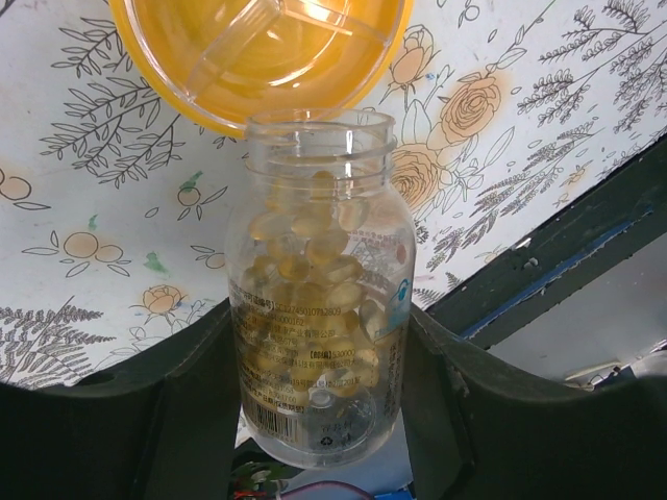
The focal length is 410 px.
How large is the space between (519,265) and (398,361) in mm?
199

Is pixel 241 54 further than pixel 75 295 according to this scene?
No

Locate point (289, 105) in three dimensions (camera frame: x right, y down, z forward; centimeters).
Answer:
(-1.1, -4.5, 12.3)

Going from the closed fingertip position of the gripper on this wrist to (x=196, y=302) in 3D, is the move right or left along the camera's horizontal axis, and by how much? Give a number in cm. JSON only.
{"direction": "left", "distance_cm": 5.9}

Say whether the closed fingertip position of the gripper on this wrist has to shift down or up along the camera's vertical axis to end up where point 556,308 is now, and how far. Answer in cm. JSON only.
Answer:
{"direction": "down", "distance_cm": 2.9}

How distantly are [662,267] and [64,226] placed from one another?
46.0cm

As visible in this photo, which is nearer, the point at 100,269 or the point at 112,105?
the point at 112,105

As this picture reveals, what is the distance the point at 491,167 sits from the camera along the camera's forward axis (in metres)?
0.191

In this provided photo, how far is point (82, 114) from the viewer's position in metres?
0.116

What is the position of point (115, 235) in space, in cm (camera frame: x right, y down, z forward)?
(-7.7, -0.7, 14.9)

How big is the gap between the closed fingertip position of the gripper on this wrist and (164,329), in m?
0.091

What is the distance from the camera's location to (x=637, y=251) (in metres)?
0.322

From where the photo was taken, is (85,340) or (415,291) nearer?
(85,340)

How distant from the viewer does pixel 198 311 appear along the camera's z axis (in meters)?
0.196

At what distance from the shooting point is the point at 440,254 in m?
0.229

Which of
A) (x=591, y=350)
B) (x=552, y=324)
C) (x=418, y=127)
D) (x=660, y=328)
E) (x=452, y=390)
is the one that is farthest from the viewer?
(x=660, y=328)

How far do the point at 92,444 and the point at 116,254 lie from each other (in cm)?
11.6

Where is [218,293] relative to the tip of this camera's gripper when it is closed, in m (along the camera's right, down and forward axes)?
(-0.048, 0.000, 0.041)

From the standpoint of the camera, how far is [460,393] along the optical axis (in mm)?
73

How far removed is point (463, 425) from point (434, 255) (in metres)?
0.164

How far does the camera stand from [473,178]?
7.57 inches

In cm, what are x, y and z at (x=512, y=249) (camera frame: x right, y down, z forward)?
(11.8, -0.3, 25.8)

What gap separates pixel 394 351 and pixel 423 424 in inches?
0.77

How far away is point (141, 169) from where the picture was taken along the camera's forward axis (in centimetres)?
13.4

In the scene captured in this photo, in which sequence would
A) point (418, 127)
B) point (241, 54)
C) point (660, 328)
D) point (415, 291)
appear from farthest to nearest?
point (660, 328) > point (415, 291) > point (418, 127) > point (241, 54)

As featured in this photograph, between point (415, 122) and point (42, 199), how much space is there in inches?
5.24

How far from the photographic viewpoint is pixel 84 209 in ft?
0.452
